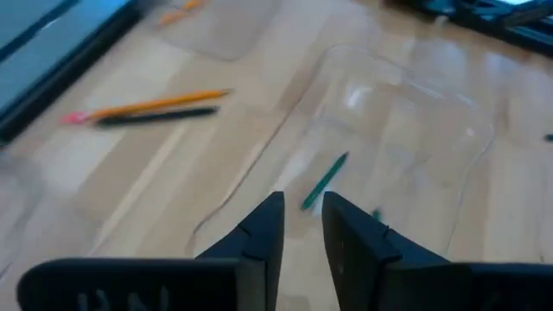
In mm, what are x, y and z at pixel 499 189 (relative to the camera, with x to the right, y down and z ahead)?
(273, 38, 342)

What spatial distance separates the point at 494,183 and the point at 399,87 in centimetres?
17.3

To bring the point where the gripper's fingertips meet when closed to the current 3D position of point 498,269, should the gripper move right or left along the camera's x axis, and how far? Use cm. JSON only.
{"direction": "right", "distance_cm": 1.7}

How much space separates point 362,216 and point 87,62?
1.390 ft

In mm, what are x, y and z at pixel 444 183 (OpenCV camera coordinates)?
(202, 30, 339)

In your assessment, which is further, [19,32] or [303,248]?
[19,32]

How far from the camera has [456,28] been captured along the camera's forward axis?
475 millimetres

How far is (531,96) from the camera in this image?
1.375 ft

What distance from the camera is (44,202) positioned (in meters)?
0.289

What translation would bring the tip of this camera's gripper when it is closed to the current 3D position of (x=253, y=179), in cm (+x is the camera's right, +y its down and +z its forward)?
(-3.9, 0.4, 21.0)

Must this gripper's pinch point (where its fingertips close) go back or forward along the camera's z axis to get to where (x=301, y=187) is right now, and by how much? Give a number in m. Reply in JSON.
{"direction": "forward", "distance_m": 0.210}

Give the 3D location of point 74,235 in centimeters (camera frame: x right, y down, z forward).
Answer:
(-20.5, 7.7, 27.7)

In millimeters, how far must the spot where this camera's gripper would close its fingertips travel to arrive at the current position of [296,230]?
197

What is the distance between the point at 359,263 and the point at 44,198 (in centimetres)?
34.7

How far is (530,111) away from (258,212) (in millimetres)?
499

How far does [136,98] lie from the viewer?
354 mm

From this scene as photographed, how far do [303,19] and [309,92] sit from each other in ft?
0.486

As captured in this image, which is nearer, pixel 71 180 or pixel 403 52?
pixel 71 180

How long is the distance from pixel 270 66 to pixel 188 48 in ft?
0.390

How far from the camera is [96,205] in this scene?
0.959 ft

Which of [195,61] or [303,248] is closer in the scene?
[303,248]

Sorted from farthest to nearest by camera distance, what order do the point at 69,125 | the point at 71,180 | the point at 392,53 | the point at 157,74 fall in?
the point at 392,53 > the point at 157,74 > the point at 69,125 > the point at 71,180

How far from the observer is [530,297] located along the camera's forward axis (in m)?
0.035

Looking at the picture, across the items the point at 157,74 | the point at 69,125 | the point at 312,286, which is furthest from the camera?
the point at 157,74

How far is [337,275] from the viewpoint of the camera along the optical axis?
0.285 feet

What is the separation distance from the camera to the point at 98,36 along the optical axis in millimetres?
377

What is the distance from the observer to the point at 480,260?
300 mm
